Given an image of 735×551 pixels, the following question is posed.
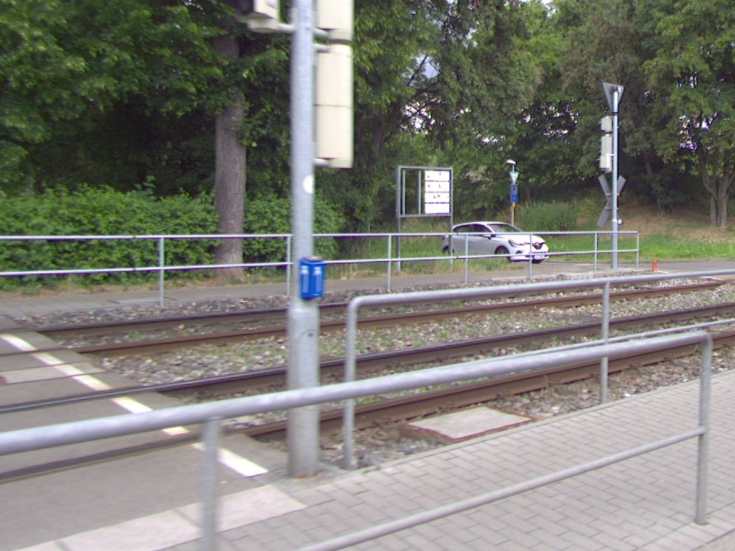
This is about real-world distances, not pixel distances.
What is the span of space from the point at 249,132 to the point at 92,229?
309 cm

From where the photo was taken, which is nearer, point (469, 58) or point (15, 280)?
point (15, 280)

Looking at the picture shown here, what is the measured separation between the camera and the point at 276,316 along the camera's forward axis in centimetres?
1089

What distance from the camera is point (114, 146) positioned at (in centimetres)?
1572

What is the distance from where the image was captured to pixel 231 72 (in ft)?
45.0

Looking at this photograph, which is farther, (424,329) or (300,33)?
(424,329)

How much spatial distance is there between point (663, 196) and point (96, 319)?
100 ft

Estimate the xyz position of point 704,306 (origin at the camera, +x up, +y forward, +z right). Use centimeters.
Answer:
(-47, 1132, 511)

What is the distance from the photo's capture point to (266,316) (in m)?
10.9

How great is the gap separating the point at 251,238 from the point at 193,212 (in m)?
1.36

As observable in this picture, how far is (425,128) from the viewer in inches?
1005

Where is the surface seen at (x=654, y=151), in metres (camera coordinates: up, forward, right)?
(5.45, 34.06, 13.19)

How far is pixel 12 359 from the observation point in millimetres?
7294

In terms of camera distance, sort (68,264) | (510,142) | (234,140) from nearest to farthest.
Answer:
(68,264) < (234,140) < (510,142)

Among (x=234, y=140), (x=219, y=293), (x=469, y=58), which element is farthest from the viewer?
(x=469, y=58)

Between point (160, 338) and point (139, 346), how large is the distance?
236 mm

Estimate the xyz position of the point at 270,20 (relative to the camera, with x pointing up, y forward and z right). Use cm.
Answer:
(121, 381, -47)

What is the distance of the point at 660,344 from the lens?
7923 mm

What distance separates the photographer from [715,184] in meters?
32.5

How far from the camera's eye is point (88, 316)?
1043 centimetres

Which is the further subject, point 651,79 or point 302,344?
point 651,79

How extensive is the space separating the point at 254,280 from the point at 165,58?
155 inches

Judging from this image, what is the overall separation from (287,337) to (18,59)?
6.59 m
